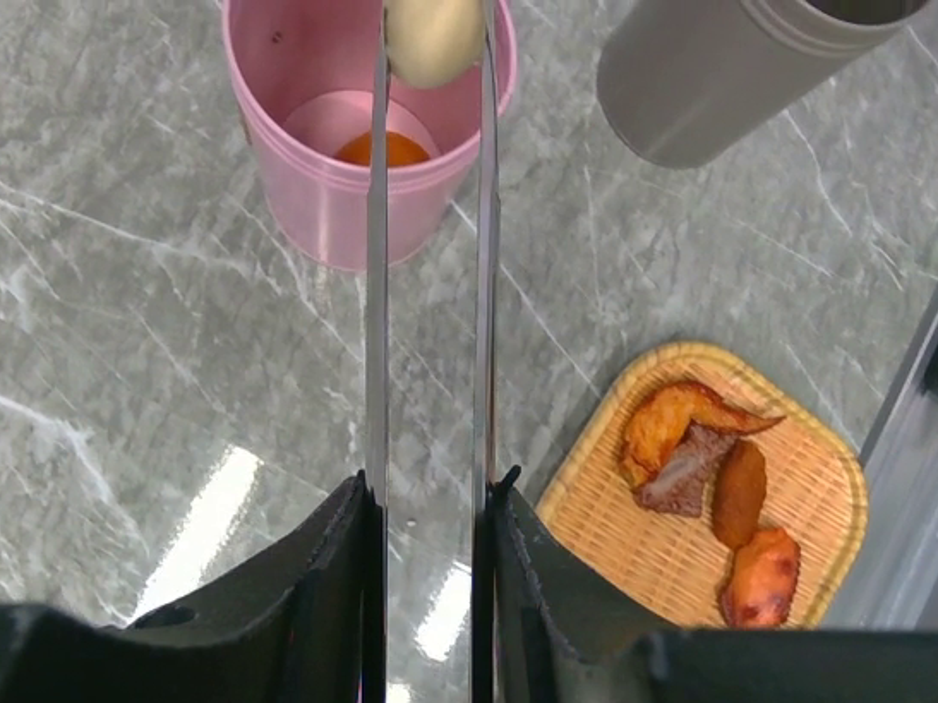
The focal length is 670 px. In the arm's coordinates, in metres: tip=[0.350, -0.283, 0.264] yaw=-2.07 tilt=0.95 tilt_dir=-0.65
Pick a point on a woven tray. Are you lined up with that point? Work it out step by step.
Woven tray: at (664, 558)
Where the gripper would land, going straight down: (369, 468)
Gap right in the image ≈ 0.184 m
Gap up in the image ≈ -0.056 m
Image right, in the arm's axes = (cos(yaw), sin(yaw)) = (cos(-2.07), sin(-2.07)) = (-0.479, -0.878)
Image up, in the arm's axes = (-sin(yaw), cos(yaw)) = (0.878, -0.479)
Move = gap right · image right + gap up · image up = 0.184 · (-0.479, -0.878) + (-0.056) · (0.878, -0.479) = (-0.137, -0.135) m
New position = tip + move = (0.350, -0.283) + (-0.137, -0.135) = (0.213, -0.418) m
Length of the move = √((-0.137)² + (-0.135)²) = 0.192 m
Lined up (within 0.02 m)? 0.192 ≥ 0.02, so no
